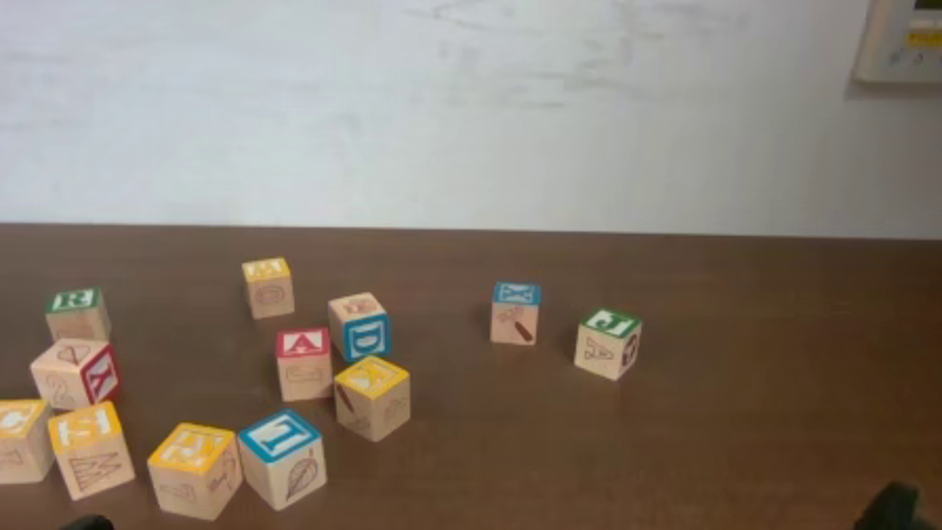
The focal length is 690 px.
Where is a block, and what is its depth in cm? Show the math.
Location: (194, 461)
Opposite edges: (148, 461), (241, 480)
Apparent size = sqrt((241 - 148)^2 + (480 - 461)^2) = 95 px
True size: about 4.3 cm
Depth = focal length * true size / apparent size = 690 * 4.3 / 95 = 31.2 cm
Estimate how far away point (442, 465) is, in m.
0.358
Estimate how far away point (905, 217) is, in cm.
64.1
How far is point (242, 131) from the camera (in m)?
0.595
